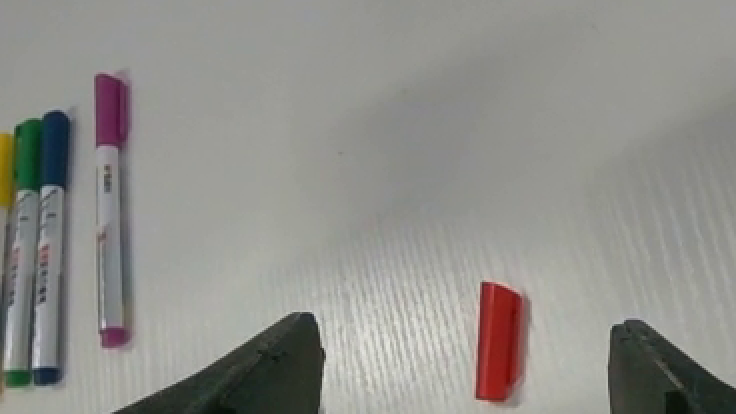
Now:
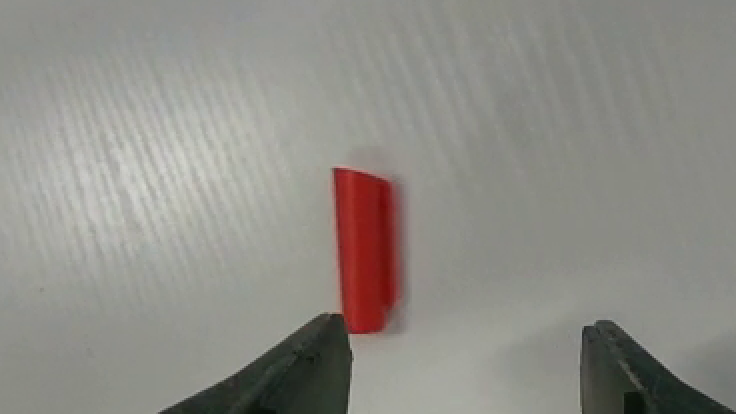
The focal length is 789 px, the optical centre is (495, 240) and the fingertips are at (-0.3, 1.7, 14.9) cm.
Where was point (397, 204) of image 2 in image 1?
[524, 311]
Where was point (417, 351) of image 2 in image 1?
out of view
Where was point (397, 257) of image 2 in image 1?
[520, 349]
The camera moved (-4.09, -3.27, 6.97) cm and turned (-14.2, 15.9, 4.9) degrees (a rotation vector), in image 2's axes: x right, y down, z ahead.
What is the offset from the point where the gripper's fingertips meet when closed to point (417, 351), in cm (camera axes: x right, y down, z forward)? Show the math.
Same point in image 1: out of view, so can't triangulate
Depth ≈ 20.3 cm
Right of the camera = (x − centre x) × depth / focal length = (417 − 495) × 20.3 / 789 = -2.0 cm
Down from the camera = (y − centre y) × depth / focal length = (351 − 240) × 20.3 / 789 = 2.9 cm
Offset = (right, down, depth) − fingertips = (-2.0, 2.9, 20.3) − (-0.3, 1.7, 14.9) = (-1.7, 1.2, 5.4) cm
Would the fingertips close on that exact spot? no
